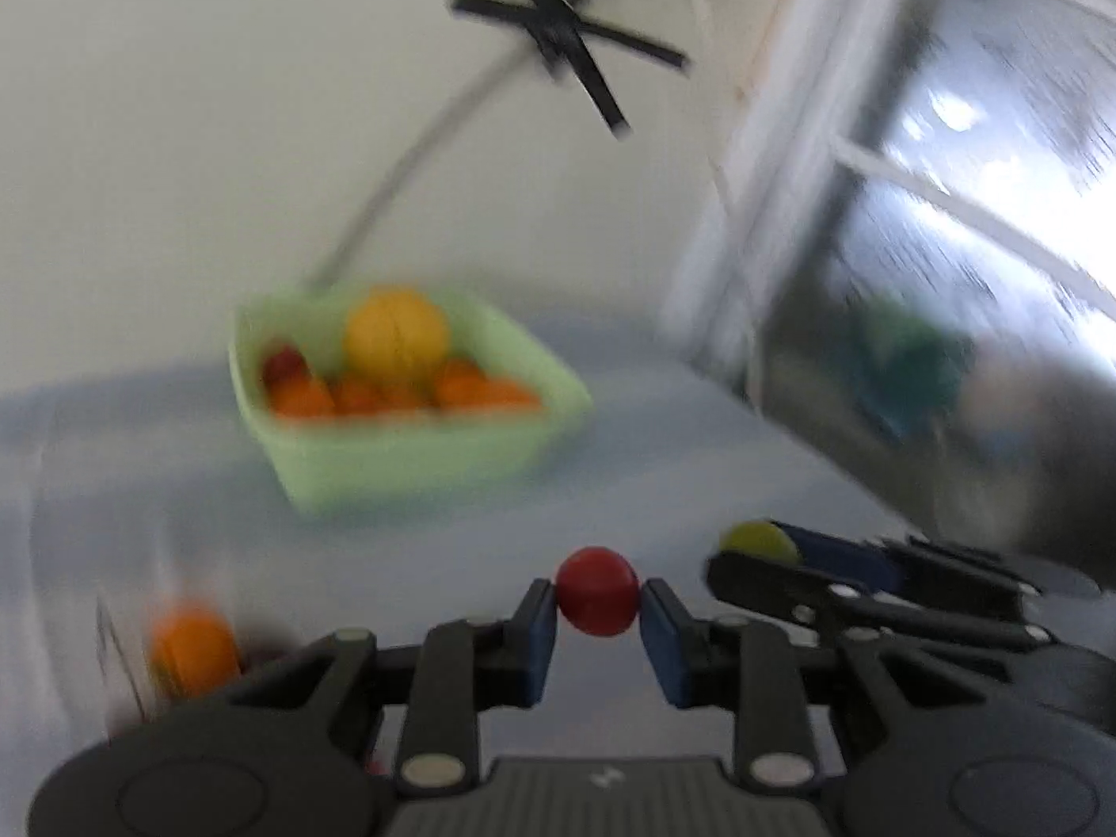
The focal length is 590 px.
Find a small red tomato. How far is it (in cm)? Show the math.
Location: (599, 590)
Endpoints: (596, 547), (596, 635)
Size in pixels = 635 - 547 = 88 px
Real size ≈ 2.2 cm
Depth = focal length · real size / size in pixels = 590 · 2.2 / 88 = 14.8 cm
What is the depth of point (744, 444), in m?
0.433
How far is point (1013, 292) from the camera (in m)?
0.428
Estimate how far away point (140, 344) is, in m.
0.288
